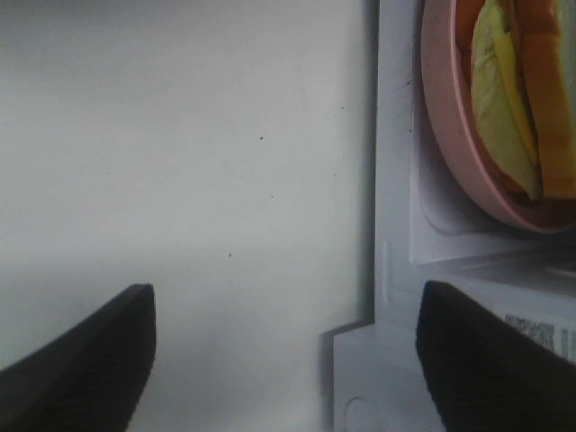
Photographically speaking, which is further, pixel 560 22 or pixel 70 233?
pixel 560 22

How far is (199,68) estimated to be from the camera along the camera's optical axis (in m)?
0.24

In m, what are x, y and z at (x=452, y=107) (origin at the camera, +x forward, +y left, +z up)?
(0.228, -0.083, 0.046)

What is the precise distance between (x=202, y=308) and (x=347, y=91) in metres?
0.17

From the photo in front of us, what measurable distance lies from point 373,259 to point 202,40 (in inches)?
7.03

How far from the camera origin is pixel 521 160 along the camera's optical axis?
275 mm

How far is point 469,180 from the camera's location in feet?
0.81

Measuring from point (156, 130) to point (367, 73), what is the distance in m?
0.15

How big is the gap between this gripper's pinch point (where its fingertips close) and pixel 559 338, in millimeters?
125

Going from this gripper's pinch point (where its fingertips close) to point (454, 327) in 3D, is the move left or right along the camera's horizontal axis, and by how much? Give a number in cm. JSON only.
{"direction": "right", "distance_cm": 3.7}

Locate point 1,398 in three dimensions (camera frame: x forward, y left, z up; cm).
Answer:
(6.8, 4.3, -3.0)

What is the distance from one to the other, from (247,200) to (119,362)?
16.5cm

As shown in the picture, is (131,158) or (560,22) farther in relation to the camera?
(560,22)

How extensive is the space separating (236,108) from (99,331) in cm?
18.0

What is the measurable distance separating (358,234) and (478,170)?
0.10 meters

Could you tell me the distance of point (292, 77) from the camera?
273mm

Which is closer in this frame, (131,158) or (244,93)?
(131,158)

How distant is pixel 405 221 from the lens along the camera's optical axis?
0.817 ft

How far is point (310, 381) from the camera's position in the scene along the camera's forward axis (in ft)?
0.94

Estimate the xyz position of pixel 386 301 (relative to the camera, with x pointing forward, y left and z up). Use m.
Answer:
(0.241, -0.053, -0.055)

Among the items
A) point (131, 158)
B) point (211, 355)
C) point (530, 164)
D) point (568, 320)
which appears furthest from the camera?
point (530, 164)

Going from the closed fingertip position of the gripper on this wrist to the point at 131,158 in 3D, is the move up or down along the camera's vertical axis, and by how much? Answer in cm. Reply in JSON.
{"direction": "up", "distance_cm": 5.1}

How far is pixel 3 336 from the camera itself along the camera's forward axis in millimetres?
191

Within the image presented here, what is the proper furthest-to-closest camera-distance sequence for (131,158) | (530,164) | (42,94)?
(530,164) → (131,158) → (42,94)

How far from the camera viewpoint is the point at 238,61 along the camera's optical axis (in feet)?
0.83

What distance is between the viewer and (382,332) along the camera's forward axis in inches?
9.54

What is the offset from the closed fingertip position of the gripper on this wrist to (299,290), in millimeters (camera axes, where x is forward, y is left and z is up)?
(158, -7, -25)
